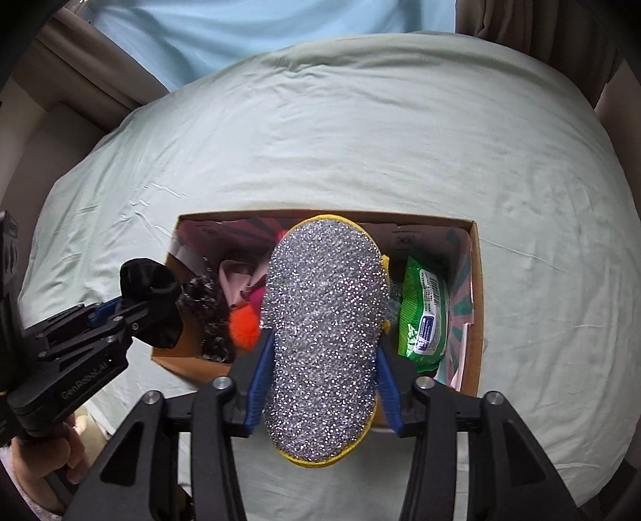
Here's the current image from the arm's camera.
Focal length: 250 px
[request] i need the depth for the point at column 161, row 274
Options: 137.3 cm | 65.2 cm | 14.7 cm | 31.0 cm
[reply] 14.7 cm
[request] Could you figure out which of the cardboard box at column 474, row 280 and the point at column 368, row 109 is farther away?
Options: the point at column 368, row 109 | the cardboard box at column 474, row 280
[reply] the point at column 368, row 109
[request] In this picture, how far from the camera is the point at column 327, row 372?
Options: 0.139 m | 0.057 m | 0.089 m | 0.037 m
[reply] 0.089 m
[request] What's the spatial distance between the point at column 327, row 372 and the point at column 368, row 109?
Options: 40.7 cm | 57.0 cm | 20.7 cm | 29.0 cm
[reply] 40.7 cm
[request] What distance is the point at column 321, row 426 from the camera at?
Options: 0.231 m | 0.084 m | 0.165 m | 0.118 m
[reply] 0.084 m
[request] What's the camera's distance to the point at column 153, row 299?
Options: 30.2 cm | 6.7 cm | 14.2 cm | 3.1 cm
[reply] 14.2 cm
